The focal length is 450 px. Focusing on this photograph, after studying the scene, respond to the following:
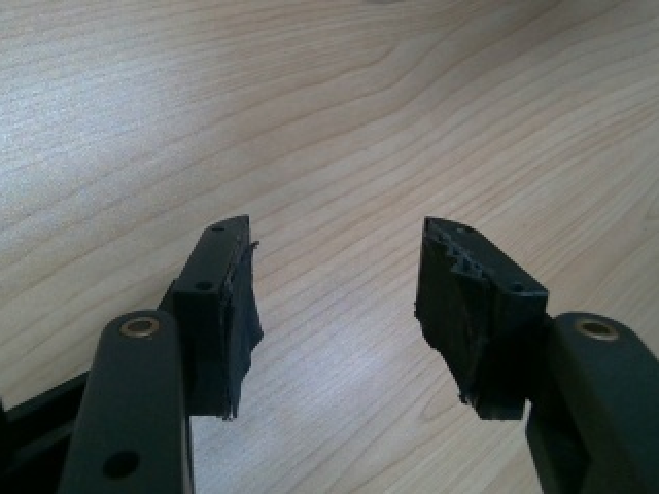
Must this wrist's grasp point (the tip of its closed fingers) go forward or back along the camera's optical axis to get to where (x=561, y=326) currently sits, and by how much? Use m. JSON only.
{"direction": "back", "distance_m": 0.041}

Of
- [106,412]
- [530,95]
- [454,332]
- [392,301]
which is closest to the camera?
[106,412]

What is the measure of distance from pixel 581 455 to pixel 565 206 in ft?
0.583

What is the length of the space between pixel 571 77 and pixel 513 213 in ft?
0.267

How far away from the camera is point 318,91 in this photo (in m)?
0.148

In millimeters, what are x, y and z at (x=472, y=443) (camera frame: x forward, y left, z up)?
(183, -57, -79)

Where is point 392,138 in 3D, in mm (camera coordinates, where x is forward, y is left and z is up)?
(165, -22, 39)

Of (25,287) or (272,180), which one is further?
(272,180)

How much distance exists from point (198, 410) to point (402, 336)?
0.099 metres

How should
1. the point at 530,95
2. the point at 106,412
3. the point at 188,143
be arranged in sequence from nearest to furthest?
1. the point at 106,412
2. the point at 188,143
3. the point at 530,95

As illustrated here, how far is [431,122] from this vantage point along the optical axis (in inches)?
6.89

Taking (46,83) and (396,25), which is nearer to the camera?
(46,83)

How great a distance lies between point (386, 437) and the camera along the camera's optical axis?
6.32 inches

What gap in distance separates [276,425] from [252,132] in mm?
91

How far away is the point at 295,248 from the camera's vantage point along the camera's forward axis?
143 mm

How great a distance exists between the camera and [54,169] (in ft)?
0.347

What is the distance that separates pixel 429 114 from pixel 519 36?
7.0cm

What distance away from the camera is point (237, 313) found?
8.7 cm

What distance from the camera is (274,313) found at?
0.454ft

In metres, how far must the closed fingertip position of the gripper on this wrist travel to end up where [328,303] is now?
0.038

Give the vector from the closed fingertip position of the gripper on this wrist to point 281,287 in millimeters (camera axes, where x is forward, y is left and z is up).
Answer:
(27, 16, -6)

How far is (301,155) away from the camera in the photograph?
145mm

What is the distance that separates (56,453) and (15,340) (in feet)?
0.183

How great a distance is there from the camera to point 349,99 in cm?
15.5

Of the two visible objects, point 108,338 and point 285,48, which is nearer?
point 108,338

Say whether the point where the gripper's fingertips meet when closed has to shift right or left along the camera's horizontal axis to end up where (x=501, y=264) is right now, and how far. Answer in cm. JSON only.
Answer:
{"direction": "right", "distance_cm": 3.0}

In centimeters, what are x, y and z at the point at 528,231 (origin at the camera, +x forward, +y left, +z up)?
(20.4, -8.7, 0.7)
